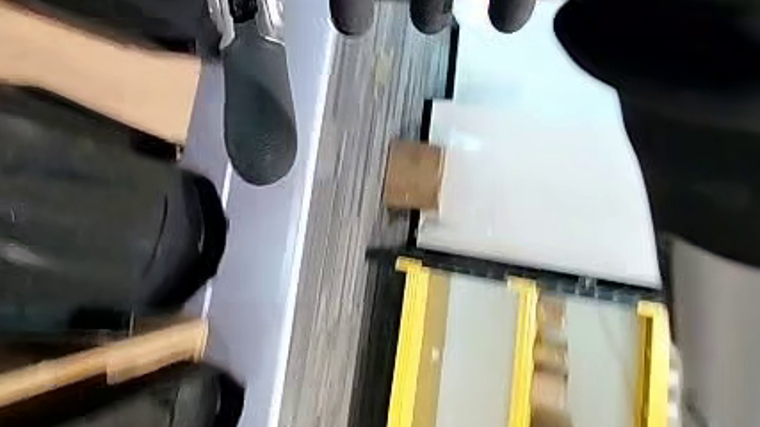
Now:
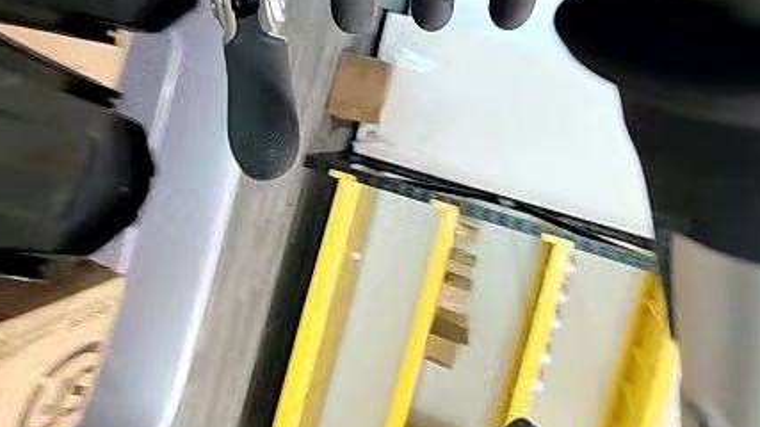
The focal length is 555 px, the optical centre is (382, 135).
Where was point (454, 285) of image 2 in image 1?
[548, 377]
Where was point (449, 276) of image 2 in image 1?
[540, 367]
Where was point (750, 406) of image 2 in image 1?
on the gripper
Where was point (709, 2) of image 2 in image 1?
on the gripper
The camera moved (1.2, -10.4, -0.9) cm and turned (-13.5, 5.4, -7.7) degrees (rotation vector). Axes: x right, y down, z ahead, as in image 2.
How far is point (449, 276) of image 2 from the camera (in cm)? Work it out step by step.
Same point in image 1: (540, 367)
Lens distortion: small
Corrected for the turn = (540, 367) rotated by (13.5, -5.4, 7.7) degrees = (455, 236)
Shift in y = 236 - 276 = -40 px
Pixels from centre = 236 - 135 = 101 px
Depth = (focal length * move down - pixels from centre * move ahead) / shift = (555 * (-10.4) - 101 * (-0.9)) / (-40) = (-5772 - (-90.9)) / (-40) = -5681.1 / (-40) = 142.0 cm
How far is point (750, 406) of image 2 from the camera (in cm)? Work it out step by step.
Same point in image 1: it moves with the camera, so can't triangulate
Estimated depth ≈ 6.5 cm
